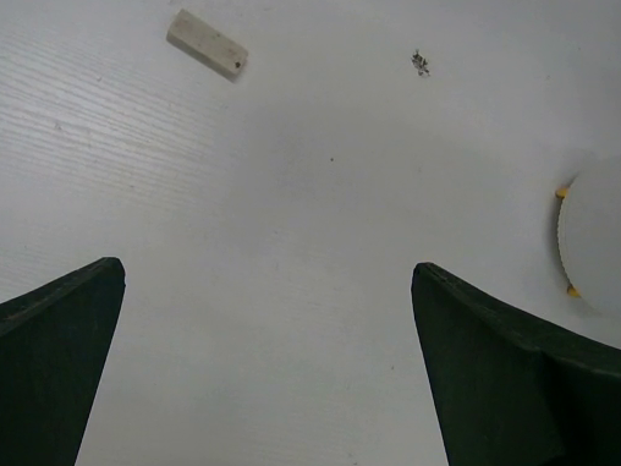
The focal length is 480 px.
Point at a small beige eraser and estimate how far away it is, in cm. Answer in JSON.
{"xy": [198, 39], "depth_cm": 32.4}
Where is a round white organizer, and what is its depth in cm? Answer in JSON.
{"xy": [606, 251], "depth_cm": 36.2}
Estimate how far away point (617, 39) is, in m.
0.474
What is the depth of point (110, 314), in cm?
14.1
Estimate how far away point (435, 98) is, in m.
0.395
